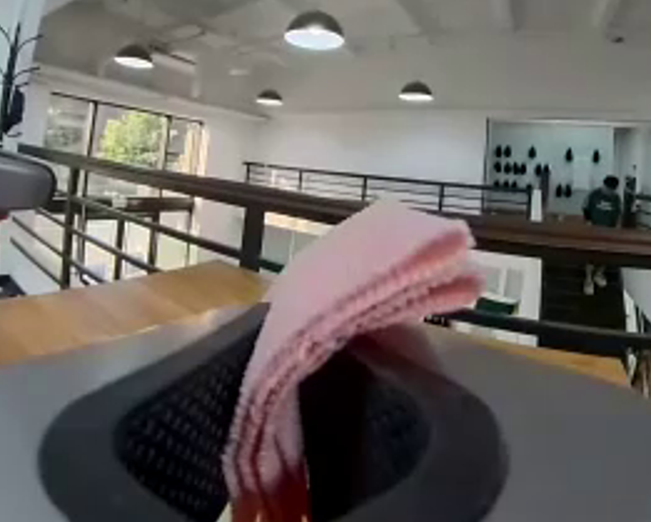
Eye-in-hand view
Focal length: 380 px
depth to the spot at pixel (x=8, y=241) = 205 centimetres
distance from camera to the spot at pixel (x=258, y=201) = 112 centimetres
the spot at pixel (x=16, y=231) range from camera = 211 centimetres
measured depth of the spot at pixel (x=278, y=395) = 10 centimetres
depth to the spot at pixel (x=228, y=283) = 93 centimetres
